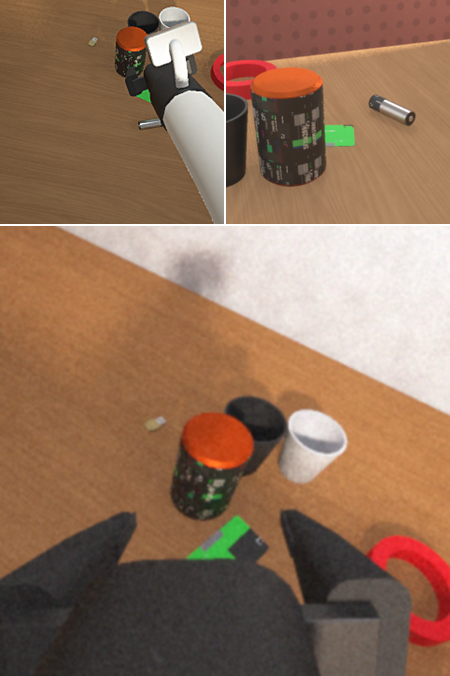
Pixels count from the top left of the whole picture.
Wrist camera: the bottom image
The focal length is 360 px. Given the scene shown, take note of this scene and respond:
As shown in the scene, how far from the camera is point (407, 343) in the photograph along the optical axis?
2.138ft

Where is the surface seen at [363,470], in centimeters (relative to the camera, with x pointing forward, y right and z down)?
(53.0, 20.4, 2.8)

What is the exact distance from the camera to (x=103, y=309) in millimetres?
643

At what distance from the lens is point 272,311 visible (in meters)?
0.73

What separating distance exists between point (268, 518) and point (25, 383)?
0.38 metres

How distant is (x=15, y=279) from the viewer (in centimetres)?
64.2

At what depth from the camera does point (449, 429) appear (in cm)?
64.7

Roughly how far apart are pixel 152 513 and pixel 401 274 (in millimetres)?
564

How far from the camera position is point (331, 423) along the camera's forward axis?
47.0 cm

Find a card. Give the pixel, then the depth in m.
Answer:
(232,543), 0.411 m

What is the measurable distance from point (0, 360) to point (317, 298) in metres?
0.56

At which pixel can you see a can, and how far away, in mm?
(209, 464), 337 mm

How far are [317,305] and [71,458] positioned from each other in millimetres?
536

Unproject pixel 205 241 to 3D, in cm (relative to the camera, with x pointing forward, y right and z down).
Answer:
(70.4, -4.2, -43.6)

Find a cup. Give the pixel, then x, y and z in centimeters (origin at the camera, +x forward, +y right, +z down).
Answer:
(259, 425), at (47.7, 4.6, -3.4)

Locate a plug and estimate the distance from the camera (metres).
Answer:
[153,424], 0.486 metres

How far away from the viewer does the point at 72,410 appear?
1.571ft

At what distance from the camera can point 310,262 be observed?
638 mm
